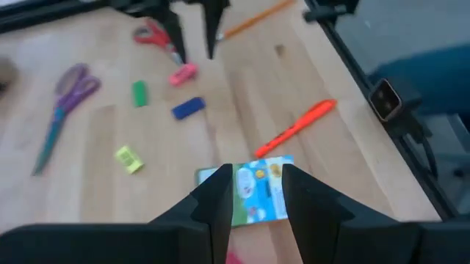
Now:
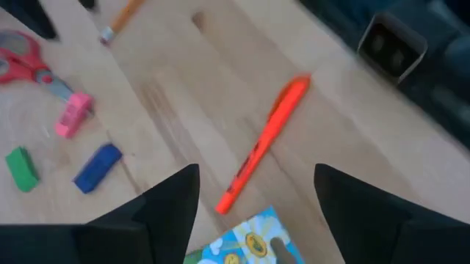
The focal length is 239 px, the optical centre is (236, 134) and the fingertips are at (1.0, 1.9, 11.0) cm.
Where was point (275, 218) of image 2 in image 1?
[292, 161]
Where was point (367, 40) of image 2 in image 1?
[375, 93]
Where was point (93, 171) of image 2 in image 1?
[184, 109]
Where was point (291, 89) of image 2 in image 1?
[322, 105]
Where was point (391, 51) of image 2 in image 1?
[384, 102]
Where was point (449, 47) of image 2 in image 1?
[417, 109]
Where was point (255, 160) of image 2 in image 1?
[287, 135]
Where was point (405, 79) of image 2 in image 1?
[389, 120]
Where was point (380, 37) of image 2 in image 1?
[381, 91]
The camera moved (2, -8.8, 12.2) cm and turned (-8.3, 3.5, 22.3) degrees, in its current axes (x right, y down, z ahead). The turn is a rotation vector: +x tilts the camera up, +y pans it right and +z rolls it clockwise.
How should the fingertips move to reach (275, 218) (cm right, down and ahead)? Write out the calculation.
Match in image 1: (292, 161)
Lens distortion: small
Corrected for the turn = (292, 161) rotated by (8.3, -3.5, -22.3) degrees = (276, 107)
Parallax in y = 107 - 218 = -111 px
Pixels from centre = 107 - 134 = -27 px
Depth = (focal length * move down - pixels from centre * move ahead) / parallax = (239 * (-8.8) - (-27) * 12.2) / (-111) = (-2103.2 - (-329.4)) / (-111) = -1773.8 / (-111) = 16.0 cm
Right of the camera = (x - centre x) * depth / focal length = (275 - 236) * 16.0 / 239 = 2.6 cm
Down from the camera = (y - centre y) * depth / focal length = (218 - 134) * 16.0 / 239 = 5.6 cm
From the fingertips = (right, down, depth) - fingertips = (2.6, 5.6, 16.0) - (1.0, 1.9, 11.0) = (1.6, 3.7, 5.0) cm
If I closed now, would that point be between the fingertips? no
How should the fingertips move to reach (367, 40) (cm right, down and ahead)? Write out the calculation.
Match in image 1: (375, 93)
Lens distortion: small
Corrected for the turn = (375, 93) rotated by (8.3, -3.5, -22.3) degrees = (330, 10)
Parallax in x = 330 - 367 = -37 px
Pixels from centre = 330 - 236 = 94 px
Depth = (focal length * move right - pixels from centre * move ahead) / parallax = (239 * 2 - 94 * 12.2) / (-37) = (478 - 1146.8) / (-37) = -668.8 / (-37) = 18.1 cm
Right of the camera = (x - centre x) * depth / focal length = (367 - 236) * 18.1 / 239 = 9.9 cm
Down from the camera = (y - centre y) * depth / focal length = (40 - 134) * 18.1 / 239 = -7.1 cm
From the fingertips = (right, down, depth) - fingertips = (9.9, -7.1, 18.1) - (1.0, 1.9, 11.0) = (8.9, -9.0, 7.1) cm
If I closed now, would that point be between the fingertips? no
